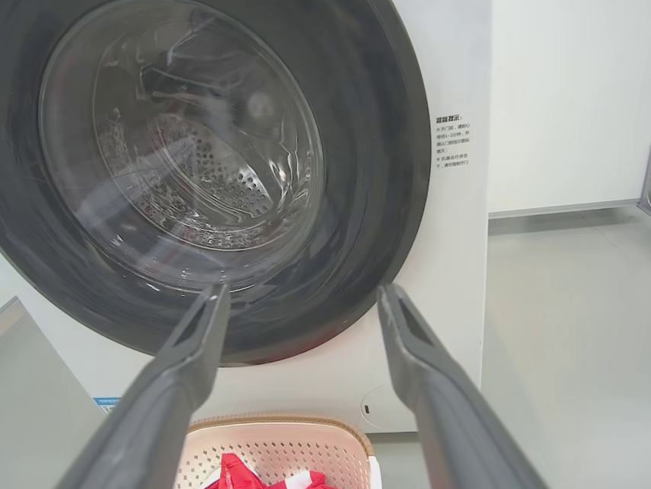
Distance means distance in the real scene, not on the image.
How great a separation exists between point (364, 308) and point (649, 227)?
0.99 meters

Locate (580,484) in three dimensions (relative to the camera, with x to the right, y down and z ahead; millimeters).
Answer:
(344, 321, 471)

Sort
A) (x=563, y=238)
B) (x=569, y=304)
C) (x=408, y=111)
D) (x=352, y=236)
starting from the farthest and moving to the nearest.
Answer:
(x=563, y=238) > (x=569, y=304) > (x=352, y=236) > (x=408, y=111)

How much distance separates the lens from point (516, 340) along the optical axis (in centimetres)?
73.2

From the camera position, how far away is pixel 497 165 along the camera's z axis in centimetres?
94.4

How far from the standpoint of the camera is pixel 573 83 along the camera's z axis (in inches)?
33.61

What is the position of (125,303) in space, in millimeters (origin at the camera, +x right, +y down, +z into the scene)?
(-250, 73, 460)

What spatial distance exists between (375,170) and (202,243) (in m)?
0.23

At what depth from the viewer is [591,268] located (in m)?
0.89

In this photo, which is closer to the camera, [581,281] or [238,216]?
[238,216]

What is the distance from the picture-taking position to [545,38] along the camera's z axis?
0.81 metres

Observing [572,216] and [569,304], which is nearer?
[569,304]

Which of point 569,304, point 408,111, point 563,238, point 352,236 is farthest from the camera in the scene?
point 563,238

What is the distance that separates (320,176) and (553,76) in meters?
0.73

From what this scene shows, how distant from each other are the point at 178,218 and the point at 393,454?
1.557 feet

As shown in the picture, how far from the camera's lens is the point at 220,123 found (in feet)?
1.36

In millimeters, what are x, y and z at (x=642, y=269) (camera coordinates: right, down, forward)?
(721, 57, 850)

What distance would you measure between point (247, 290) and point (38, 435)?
0.73 m

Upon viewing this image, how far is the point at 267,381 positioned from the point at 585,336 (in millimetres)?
613

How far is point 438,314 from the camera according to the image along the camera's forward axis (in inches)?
17.78

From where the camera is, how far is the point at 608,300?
786 millimetres

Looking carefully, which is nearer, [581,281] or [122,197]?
[122,197]

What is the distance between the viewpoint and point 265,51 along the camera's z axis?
355 millimetres
